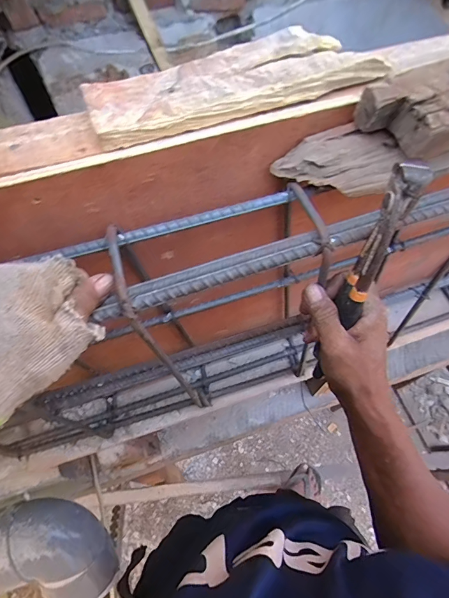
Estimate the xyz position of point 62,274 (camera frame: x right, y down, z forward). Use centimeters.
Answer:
(-11.7, -1.8, 26.5)

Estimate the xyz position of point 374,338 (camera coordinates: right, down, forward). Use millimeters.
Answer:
(133, 35, 322)

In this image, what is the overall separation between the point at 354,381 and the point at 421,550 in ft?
0.58

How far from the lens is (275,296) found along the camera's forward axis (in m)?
0.55

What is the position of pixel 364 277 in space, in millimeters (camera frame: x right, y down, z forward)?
(116, -18, 301)

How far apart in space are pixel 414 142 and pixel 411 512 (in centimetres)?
32.9

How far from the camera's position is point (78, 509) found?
24.88 inches

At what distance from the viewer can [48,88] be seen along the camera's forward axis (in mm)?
1091

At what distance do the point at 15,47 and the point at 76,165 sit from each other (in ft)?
3.54

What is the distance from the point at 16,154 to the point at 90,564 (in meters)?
0.65

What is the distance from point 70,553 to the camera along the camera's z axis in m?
0.60

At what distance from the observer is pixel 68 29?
1011 mm

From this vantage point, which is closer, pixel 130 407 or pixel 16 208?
pixel 16 208

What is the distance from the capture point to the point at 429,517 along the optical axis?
1.100 feet

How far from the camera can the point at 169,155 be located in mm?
291

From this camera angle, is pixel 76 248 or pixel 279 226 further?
pixel 279 226

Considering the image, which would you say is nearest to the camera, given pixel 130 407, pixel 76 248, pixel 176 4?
pixel 76 248

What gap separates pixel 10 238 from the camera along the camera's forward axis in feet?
1.01

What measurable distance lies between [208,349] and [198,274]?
153 mm

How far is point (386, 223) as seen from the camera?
0.27m

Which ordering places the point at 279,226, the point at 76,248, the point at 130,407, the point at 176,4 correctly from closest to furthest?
the point at 76,248 < the point at 279,226 < the point at 130,407 < the point at 176,4

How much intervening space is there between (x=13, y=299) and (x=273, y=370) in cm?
44.4

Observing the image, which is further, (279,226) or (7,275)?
(279,226)
